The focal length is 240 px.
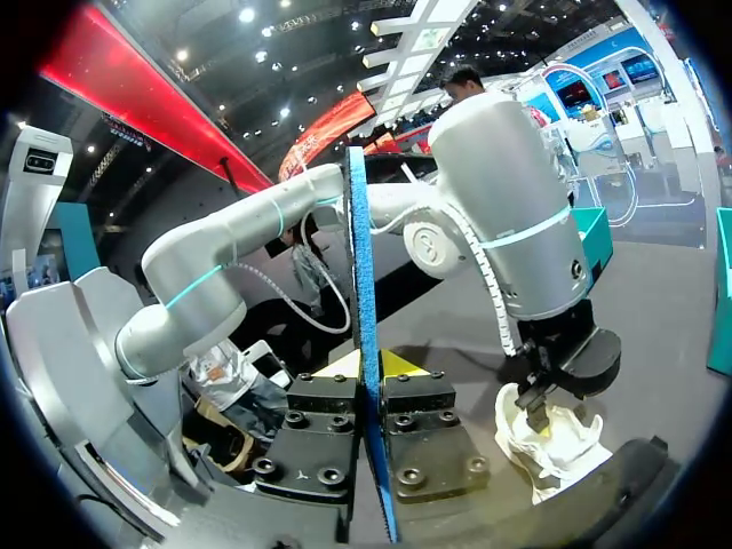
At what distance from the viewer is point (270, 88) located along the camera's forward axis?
3.976 meters

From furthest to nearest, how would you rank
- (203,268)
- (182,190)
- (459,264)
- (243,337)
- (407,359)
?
(182,190)
(243,337)
(407,359)
(203,268)
(459,264)

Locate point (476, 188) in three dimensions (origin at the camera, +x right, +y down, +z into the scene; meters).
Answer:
(0.079, -0.056, 0.164)

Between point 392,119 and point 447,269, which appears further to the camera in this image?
point 392,119

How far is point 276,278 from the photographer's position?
260.5 cm

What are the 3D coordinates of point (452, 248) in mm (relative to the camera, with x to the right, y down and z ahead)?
(85, -15, 244)

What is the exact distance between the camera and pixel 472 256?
226mm

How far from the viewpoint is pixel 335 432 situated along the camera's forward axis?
64 mm

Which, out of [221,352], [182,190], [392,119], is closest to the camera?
[221,352]

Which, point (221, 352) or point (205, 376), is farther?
point (221, 352)

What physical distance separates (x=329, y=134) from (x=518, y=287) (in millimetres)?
6286

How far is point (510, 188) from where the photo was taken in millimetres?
145

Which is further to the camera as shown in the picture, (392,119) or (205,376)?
(392,119)

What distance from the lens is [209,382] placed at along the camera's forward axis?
3.101 feet

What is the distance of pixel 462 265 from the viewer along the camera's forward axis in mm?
251

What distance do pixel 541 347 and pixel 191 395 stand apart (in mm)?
2391

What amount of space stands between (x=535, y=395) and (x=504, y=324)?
0.347ft

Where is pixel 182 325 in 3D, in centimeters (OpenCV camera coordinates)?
(-27.4, 9.1, 26.6)

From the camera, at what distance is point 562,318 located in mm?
161

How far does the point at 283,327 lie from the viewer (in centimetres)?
262.2

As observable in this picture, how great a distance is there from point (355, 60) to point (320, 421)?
6256 mm

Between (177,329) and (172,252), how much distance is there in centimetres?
11.6

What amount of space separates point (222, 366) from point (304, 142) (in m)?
5.733
